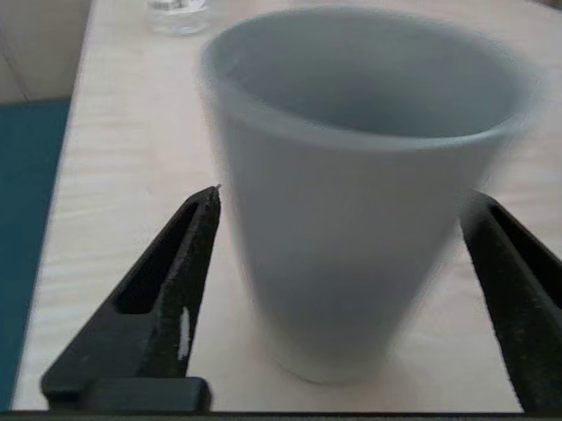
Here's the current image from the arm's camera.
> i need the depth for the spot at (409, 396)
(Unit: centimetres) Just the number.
13.8
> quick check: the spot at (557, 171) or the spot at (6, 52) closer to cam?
spot at (557, 171)
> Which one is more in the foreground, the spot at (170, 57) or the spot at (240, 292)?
spot at (240, 292)
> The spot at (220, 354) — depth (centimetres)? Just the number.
15.1
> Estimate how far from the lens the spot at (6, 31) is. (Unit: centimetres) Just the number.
83.0
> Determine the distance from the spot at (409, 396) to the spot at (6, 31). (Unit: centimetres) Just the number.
103.6
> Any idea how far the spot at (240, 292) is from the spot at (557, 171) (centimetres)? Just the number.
23.1
